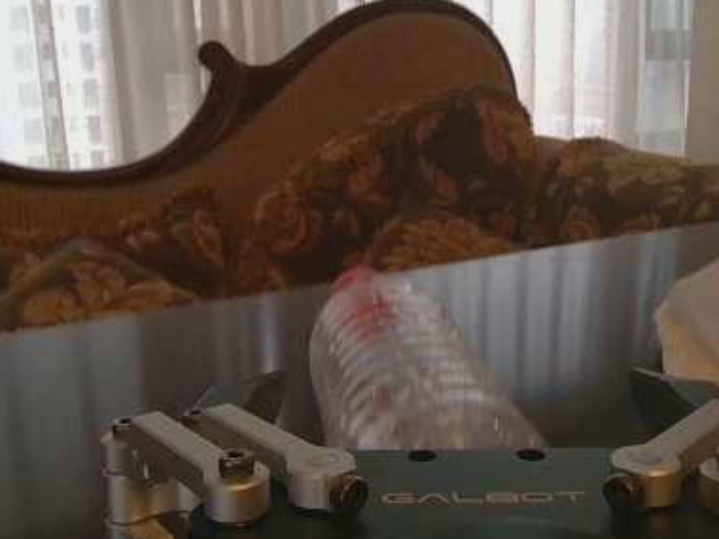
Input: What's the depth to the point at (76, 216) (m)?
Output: 1.487
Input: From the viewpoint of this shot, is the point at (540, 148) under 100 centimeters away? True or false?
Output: false
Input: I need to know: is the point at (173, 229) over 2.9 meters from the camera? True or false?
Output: false
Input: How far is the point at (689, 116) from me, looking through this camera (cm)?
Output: 238.0
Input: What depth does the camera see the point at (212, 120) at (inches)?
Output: 65.8
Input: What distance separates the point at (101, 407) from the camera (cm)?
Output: 34.7
